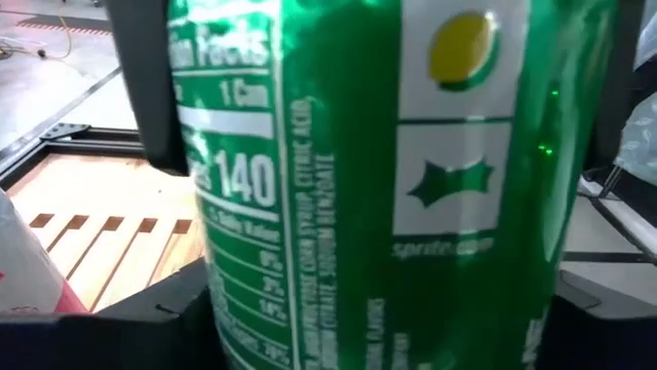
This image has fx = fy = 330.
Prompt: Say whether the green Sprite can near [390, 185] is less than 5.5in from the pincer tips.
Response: yep

